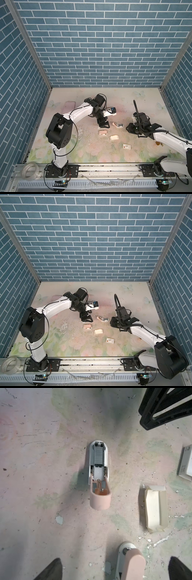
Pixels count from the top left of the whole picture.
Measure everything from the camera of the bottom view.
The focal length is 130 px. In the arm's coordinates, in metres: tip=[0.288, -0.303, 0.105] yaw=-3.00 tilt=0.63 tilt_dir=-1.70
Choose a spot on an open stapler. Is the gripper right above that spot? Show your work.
Open stapler: at (99, 476)
Spot straight below the gripper: (101, 536)
Offset right in the picture: about -0.006 m
Offset up in the picture: about 0.081 m
Picture right, in the arm's axes = (cos(yaw), sin(yaw)) = (cos(-3.00), sin(-3.00)) = (-0.990, -0.141)
Picture up, in the arm's axes = (-sin(yaw), cos(yaw)) = (0.141, -0.990)
Move = offset right * picture right + offset up * picture up = -0.006 * (-0.990, -0.141) + 0.081 * (0.141, -0.990) = (0.017, -0.079) m
Goal = tip + move = (0.288, -0.303) + (0.017, -0.079) = (0.305, -0.382) m
Length of the move = sqrt(0.017^2 + (-0.079)^2) = 0.081 m
Lined up (within 0.02 m)? 0.081 >= 0.02, so no
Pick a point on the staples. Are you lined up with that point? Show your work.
Staples: at (98, 456)
Spot straight below the gripper: (101, 536)
Offset right in the picture: about -0.007 m
Offset up in the picture: about 0.109 m
Picture right, in the arm's axes = (cos(yaw), sin(yaw)) = (cos(-3.00), sin(-3.00)) = (-0.990, -0.141)
Picture up, in the arm's axes = (-sin(yaw), cos(yaw)) = (0.141, -0.990)
Move = offset right * picture right + offset up * picture up = -0.007 * (-0.990, -0.141) + 0.109 * (0.141, -0.990) = (0.022, -0.107) m
Goal = tip + move = (0.288, -0.303) + (0.022, -0.107) = (0.310, -0.410) m
Length of the move = sqrt(0.022^2 + (-0.107)^2) = 0.109 m
Lined up (within 0.02 m)? 0.109 >= 0.02, so no
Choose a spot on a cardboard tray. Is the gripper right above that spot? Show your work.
Cardboard tray: at (155, 508)
Spot straight below the gripper: (101, 536)
Offset right in the picture: about 0.089 m
Offset up in the picture: about 0.038 m
Picture right, in the arm's axes = (cos(yaw), sin(yaw)) = (cos(-3.00), sin(-3.00)) = (-0.990, -0.141)
Picture up, in the arm's axes = (-sin(yaw), cos(yaw)) = (0.141, -0.990)
Move = offset right * picture right + offset up * picture up = 0.089 * (-0.990, -0.141) + 0.038 * (0.141, -0.990) = (-0.083, -0.050) m
Goal = tip + move = (0.288, -0.303) + (-0.083, -0.050) = (0.205, -0.353) m
Length of the move = sqrt((-0.083)^2 + (-0.050)^2) = 0.097 m
Lined up (within 0.02 m)? 0.097 >= 0.02, so no
